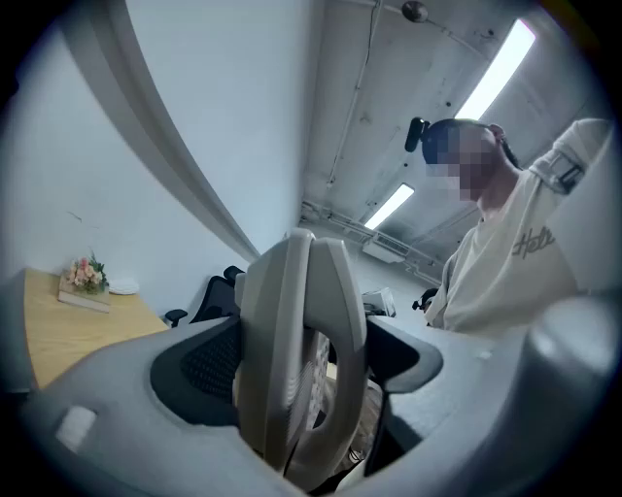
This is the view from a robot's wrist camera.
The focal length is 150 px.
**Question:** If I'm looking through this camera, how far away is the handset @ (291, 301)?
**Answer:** 8.8cm

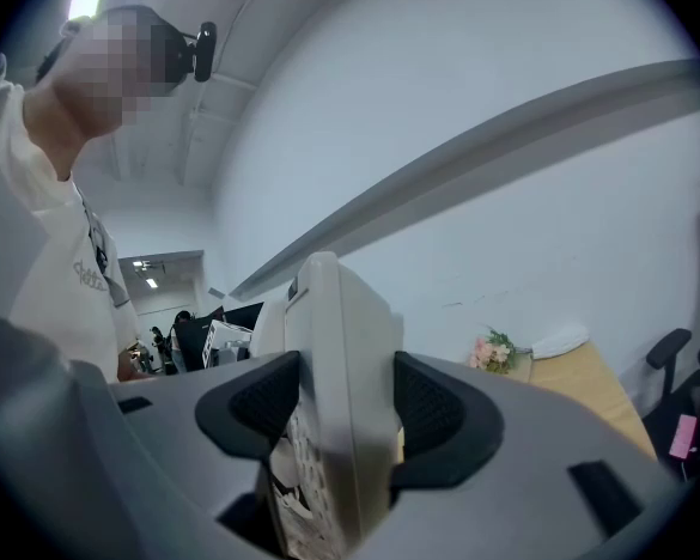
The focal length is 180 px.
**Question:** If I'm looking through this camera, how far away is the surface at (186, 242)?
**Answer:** 194.9cm

